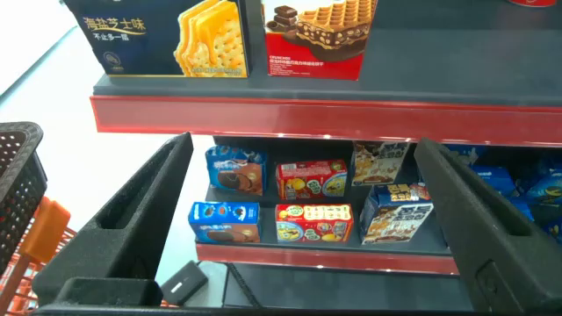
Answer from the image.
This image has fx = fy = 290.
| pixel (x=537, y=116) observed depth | 0.273 m. |
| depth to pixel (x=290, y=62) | 0.290 m. |
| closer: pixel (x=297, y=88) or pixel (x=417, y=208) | Pixel (x=297, y=88). |
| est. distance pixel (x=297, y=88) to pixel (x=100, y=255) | 0.246 m. |
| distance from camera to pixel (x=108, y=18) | 0.263 m. |
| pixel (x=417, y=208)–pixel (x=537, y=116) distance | 0.240 m. |
